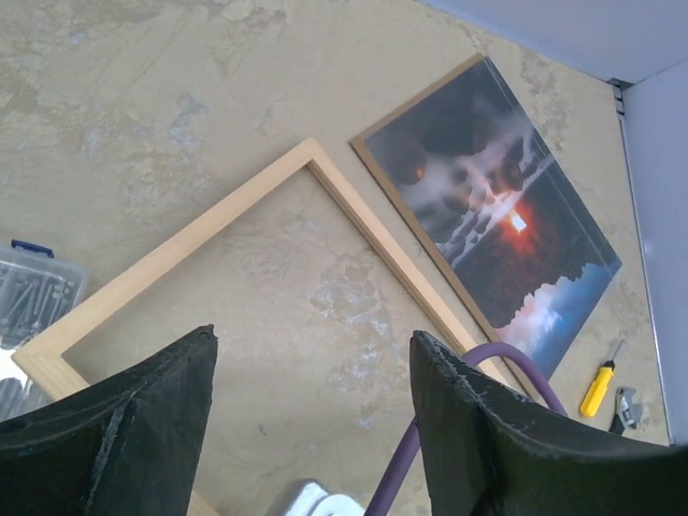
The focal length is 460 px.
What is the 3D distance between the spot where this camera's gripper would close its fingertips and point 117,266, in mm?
310

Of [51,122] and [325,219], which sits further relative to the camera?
[325,219]

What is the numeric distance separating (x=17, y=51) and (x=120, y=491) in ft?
1.48

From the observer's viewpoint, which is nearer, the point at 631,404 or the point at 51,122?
the point at 51,122

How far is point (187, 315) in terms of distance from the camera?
1.360 ft

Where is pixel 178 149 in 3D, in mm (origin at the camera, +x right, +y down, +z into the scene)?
(-159, -104, 443)

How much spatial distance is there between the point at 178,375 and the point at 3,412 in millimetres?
318

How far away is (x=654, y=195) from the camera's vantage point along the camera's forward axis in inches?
33.51

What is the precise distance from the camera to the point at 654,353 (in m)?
0.75

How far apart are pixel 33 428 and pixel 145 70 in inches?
17.75

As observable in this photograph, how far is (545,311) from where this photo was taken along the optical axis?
2.091 ft

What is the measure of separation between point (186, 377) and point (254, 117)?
41.9 centimetres

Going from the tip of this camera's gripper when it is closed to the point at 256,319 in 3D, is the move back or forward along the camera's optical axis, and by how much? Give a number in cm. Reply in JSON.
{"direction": "forward", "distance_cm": 29.6}

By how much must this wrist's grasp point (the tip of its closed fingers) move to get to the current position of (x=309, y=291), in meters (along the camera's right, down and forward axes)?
(-0.026, 0.009, 0.329)

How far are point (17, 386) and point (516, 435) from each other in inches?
15.26

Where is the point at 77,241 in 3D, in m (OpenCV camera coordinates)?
(-0.225, -0.014, 0.384)

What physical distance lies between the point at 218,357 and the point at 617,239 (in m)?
0.68

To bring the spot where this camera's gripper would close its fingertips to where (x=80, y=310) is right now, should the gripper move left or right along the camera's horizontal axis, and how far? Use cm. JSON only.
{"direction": "left", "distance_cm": 18.9}

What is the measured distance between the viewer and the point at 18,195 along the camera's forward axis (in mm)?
370

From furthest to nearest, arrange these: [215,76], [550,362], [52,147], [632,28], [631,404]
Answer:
[632,28] → [631,404] → [550,362] → [215,76] → [52,147]

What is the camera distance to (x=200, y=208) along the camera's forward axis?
0.44 meters

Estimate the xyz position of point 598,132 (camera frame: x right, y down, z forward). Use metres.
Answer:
(0.442, -0.218, 0.804)

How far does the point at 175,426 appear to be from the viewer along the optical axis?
10.7 centimetres

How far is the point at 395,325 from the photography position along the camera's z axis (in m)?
0.52

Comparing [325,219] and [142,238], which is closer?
[142,238]

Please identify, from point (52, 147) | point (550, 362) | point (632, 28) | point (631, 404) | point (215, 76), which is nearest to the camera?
point (52, 147)

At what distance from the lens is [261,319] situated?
44.7 cm
